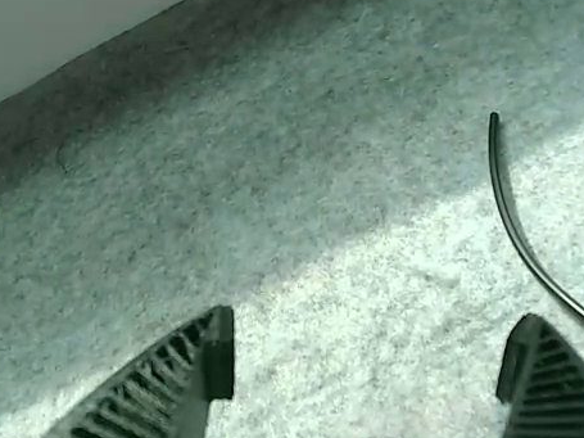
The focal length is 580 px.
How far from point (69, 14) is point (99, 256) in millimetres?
188

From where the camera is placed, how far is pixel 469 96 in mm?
237

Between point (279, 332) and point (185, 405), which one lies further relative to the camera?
point (279, 332)

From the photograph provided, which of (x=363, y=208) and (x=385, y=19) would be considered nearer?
(x=363, y=208)

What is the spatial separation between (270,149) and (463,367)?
5.21 inches

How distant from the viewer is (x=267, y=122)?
276 millimetres

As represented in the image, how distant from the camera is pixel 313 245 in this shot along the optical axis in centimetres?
22.3

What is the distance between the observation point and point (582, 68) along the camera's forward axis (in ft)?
0.73

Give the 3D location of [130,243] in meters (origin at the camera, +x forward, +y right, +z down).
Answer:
(0.264, -0.074, 0.011)

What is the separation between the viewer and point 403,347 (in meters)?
0.19

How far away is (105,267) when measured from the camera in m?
0.26

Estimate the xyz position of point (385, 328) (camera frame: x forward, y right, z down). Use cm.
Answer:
(19.3, 3.1, 3.6)

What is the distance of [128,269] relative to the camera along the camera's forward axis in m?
0.25

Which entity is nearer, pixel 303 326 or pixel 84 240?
pixel 303 326

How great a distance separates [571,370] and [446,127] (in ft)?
0.48

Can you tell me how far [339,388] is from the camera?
7.37 inches

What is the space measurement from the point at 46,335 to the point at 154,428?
0.18 meters
